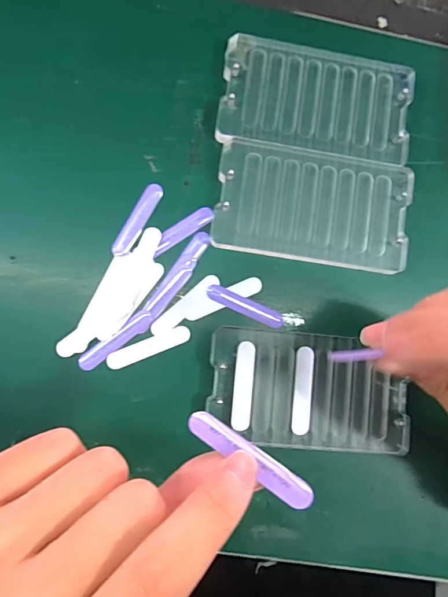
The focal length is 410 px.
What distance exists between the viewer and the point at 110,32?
10.64 inches

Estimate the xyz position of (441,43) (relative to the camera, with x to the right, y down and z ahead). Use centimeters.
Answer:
(15.2, -17.7, 28.8)

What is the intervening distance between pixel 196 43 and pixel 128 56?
0.149 ft

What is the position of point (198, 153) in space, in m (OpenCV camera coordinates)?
(-0.016, -0.093, 0.265)

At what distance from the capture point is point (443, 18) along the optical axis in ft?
0.94

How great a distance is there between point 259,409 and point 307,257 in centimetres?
9.6

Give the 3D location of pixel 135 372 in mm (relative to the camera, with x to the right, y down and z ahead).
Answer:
(-53, 45, 251)

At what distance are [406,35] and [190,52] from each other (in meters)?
0.15

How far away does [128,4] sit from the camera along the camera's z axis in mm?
270

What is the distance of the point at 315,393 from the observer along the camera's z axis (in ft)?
0.81

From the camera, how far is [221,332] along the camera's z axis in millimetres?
249

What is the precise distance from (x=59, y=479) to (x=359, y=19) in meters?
0.33

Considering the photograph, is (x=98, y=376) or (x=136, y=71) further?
(x=136, y=71)

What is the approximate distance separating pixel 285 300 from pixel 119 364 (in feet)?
0.36

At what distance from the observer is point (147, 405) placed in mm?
249

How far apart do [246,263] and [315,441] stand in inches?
4.52

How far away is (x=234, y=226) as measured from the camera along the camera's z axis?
0.828ft

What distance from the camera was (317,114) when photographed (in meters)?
0.26

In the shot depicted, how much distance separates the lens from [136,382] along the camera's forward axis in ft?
0.82
